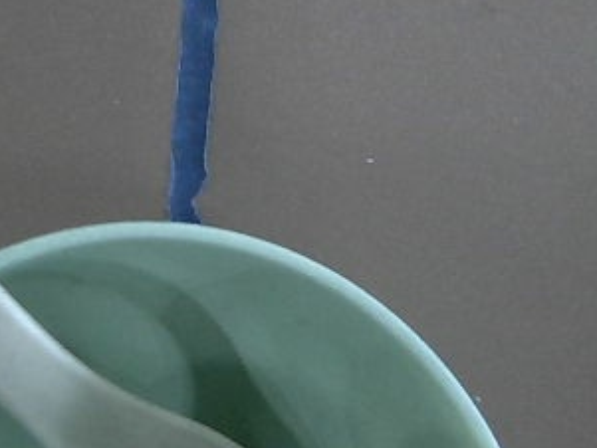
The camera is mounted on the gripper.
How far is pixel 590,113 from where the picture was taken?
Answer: roughly 25.6 cm
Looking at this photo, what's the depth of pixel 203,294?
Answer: roughly 18.7 cm
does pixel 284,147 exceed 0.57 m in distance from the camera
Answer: nope
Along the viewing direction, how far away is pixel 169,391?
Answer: roughly 20.2 cm
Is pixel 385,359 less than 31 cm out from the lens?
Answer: yep
